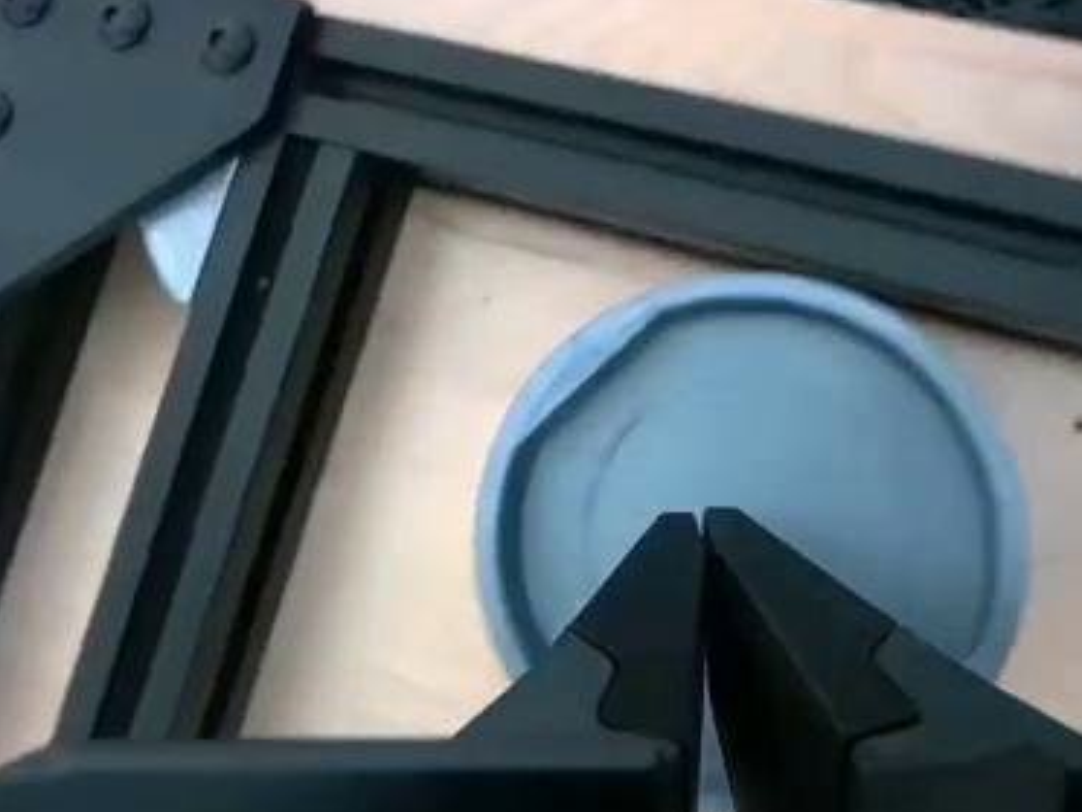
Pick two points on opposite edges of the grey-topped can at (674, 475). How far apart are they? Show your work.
True size ≈ 6.4 cm
Edge pixels: (484, 475), (1016, 475)
Size in pixels = 1016 − 484 = 532 px
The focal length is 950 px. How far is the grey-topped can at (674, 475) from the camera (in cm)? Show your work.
Distance = focal length × true size / size in pixels = 950 × 6.4 / 532 = 11.4 cm
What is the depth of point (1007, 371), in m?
0.14
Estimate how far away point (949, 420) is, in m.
0.11
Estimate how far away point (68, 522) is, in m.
0.17
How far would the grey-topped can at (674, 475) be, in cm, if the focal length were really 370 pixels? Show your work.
Distance = focal length × true size / size in pixels = 370 × 6.4 / 532 = 4.5 cm
